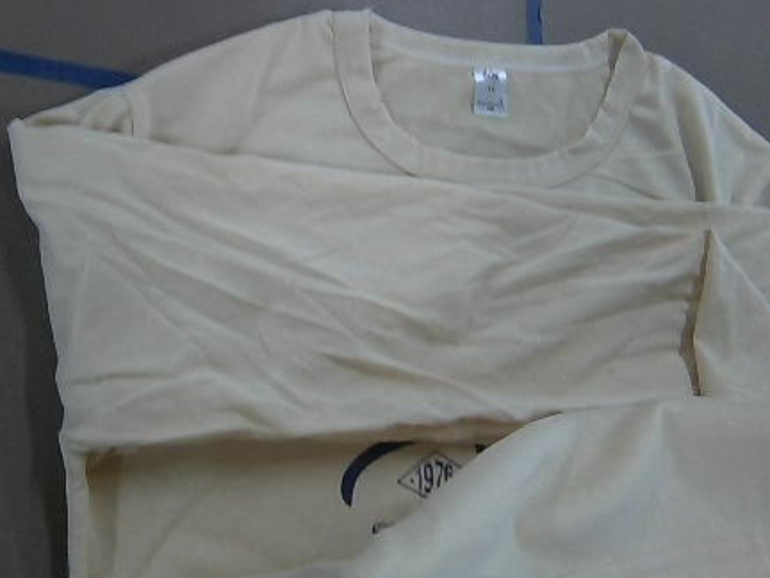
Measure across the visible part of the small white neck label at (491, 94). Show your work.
Real span ≈ 2.7 cm
Endpoints: (491, 68), (491, 116)
Span in pixels = 116 − 68 = 48 px
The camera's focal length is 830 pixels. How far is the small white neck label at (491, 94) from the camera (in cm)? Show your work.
Distance from the camera = focal length × real span ÷ span in pixels = 830 × 2.7 ÷ 48 = 46.7 cm
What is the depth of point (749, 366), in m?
0.46
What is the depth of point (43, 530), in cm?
34.3
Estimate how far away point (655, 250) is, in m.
0.46
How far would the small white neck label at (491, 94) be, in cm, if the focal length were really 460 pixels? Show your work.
Distance from the camera = focal length × real span ÷ span in pixels = 460 × 2.7 ÷ 48 = 25.9 cm
